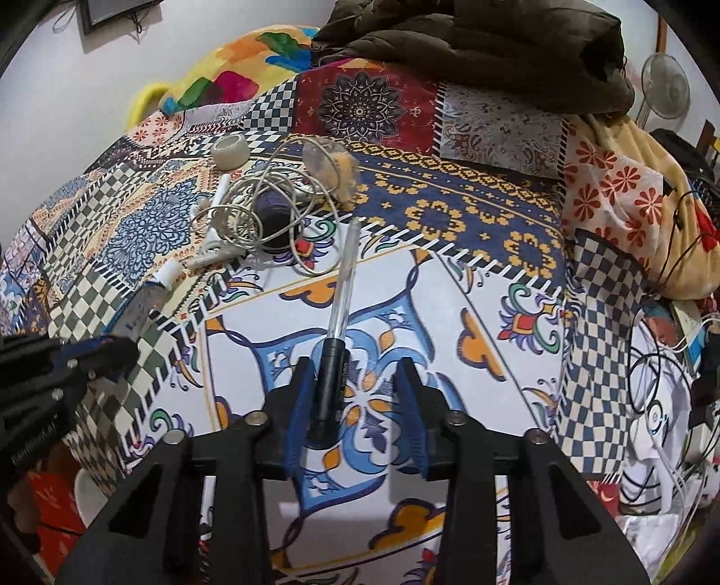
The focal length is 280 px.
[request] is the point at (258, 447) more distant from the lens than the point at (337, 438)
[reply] No.
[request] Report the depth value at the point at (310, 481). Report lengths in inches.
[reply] ~3.9 inches.
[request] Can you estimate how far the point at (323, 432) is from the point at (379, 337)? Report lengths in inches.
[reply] ~2.1 inches.
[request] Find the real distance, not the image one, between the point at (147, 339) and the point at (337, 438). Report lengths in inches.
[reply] ~5.2 inches.
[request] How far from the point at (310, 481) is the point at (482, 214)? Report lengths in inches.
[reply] ~7.7 inches.
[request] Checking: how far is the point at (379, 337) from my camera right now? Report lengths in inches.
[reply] ~5.3 inches.
